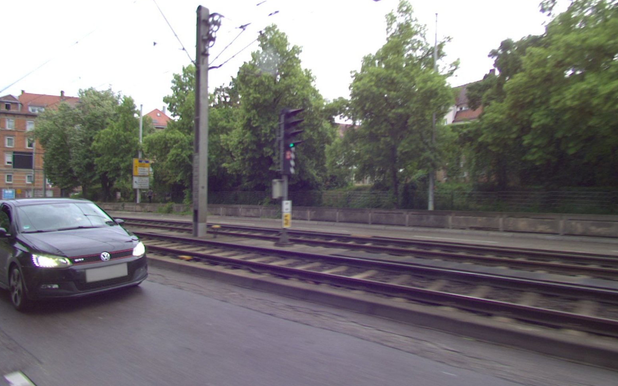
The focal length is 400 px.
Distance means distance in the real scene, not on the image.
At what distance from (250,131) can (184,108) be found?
1048 centimetres

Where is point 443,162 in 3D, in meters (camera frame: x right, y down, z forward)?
(6.79, -1.51, 20.19)

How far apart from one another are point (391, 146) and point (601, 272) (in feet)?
45.6

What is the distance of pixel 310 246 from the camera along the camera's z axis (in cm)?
1105

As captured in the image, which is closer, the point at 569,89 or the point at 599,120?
the point at 599,120

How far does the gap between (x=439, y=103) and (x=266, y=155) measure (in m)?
12.6

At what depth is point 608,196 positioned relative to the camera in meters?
20.8

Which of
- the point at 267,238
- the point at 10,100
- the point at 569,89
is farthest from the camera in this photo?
the point at 10,100

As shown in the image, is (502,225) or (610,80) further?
(502,225)

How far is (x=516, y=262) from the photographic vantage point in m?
7.80

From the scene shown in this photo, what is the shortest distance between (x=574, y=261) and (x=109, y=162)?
40.8 m

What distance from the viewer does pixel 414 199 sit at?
998 inches

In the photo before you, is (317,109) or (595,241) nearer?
(595,241)

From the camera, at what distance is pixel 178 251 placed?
33.8 feet

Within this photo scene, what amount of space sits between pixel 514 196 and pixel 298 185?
1491 cm

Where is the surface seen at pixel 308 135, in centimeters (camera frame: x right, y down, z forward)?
(-1, -368, 2623)

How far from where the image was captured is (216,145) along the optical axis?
3415cm

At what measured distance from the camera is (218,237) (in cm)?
1294

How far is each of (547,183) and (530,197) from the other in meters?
3.11

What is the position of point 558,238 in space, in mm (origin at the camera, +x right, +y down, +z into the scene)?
(9253, 1644, 14932)

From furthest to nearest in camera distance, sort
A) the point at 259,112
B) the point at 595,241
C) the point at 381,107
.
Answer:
the point at 259,112, the point at 381,107, the point at 595,241

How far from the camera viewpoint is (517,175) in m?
26.3

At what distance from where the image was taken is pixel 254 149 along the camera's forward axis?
26153mm
